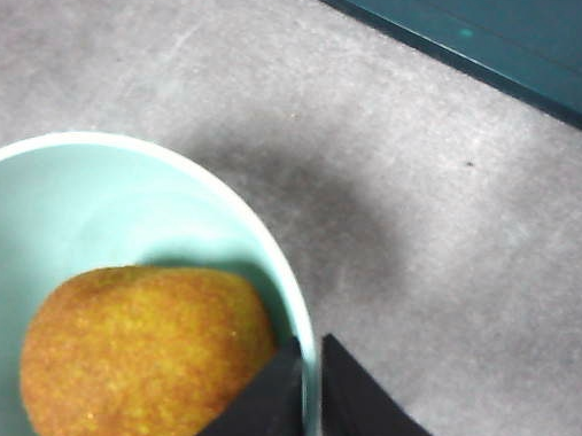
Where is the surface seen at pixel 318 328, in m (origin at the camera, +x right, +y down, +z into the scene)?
(0.009, 0.035, 0.164)

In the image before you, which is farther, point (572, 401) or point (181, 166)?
point (572, 401)

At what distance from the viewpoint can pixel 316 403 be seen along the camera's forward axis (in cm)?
10.7

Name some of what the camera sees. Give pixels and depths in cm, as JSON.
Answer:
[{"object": "bowl", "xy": [198, 213], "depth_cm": 15.6}]

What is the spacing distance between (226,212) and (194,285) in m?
0.022

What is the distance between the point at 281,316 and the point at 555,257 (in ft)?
0.269

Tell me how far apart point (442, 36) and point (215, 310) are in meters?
0.108

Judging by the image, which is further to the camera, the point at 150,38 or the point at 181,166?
the point at 150,38

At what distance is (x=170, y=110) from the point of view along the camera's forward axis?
0.187 m

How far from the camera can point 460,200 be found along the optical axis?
0.521 ft

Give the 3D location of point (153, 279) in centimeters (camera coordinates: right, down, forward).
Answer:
(-3.6, 1.6, 13.5)

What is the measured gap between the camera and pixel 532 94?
15.4cm

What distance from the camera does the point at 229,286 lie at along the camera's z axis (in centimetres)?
13.9

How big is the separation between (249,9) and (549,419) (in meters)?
0.163

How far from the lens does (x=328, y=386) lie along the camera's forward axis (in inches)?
3.81

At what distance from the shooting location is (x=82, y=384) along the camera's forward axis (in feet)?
0.407

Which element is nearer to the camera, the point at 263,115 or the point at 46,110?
the point at 263,115

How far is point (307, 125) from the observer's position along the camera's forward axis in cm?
17.4
